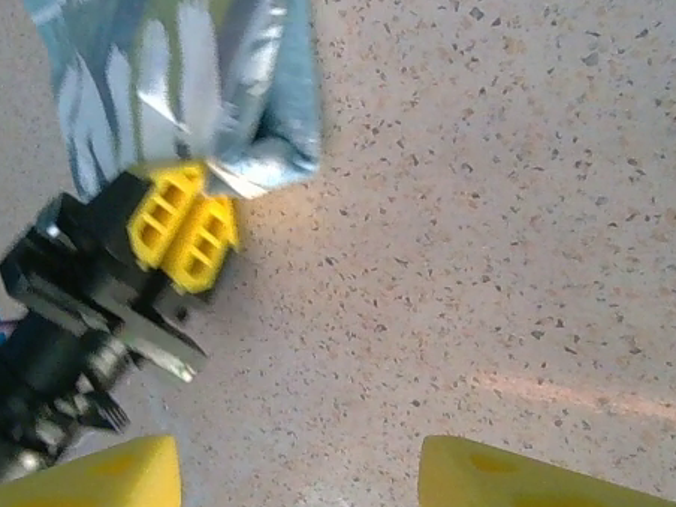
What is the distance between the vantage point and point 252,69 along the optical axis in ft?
0.789

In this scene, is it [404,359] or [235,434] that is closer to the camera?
[404,359]

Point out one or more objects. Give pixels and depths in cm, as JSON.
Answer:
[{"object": "bare speckled table", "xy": [527, 105], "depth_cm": 19.4}]

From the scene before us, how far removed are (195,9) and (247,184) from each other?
7.9 cm

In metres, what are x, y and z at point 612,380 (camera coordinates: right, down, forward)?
(0.091, 0.042, 0.203)

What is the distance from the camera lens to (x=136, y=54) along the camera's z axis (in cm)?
26.9

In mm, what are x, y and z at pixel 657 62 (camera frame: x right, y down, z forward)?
(88, -53, 168)

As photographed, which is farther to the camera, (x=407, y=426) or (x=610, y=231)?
(x=407, y=426)

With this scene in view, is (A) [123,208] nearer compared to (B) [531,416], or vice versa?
(B) [531,416]

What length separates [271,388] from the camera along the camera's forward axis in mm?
330

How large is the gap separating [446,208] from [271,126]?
0.279 feet

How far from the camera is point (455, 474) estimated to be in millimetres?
76

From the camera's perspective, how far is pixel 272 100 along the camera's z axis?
0.823 feet

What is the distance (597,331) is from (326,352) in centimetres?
13.0

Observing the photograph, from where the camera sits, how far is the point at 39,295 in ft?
0.759

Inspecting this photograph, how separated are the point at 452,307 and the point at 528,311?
0.031 metres

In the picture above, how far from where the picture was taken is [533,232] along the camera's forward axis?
0.675 feet

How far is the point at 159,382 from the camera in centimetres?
41.9
